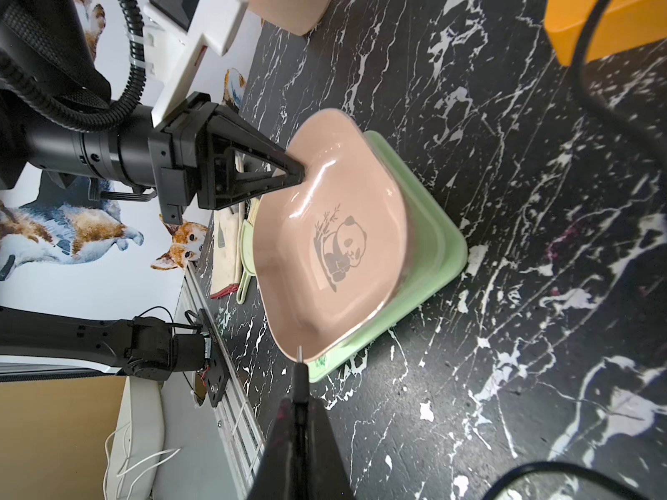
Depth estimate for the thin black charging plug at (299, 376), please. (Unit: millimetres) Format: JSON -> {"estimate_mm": 96}
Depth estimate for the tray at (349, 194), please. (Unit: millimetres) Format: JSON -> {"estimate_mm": 213}
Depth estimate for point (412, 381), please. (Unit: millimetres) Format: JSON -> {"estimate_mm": 213}
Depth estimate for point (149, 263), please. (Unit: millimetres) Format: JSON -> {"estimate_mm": 699}
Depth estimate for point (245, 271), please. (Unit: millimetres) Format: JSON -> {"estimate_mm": 447}
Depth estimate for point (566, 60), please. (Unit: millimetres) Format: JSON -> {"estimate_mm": 172}
